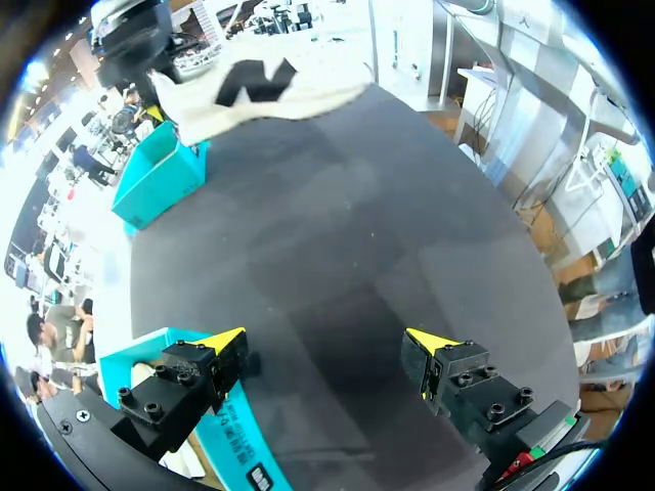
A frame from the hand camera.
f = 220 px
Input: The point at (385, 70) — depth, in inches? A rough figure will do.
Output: 79
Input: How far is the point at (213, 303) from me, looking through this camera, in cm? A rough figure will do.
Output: 37
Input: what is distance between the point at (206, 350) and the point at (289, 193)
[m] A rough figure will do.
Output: 0.40
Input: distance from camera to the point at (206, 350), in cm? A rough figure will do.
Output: 7
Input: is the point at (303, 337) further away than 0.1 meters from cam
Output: yes
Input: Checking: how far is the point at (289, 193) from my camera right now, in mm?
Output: 441
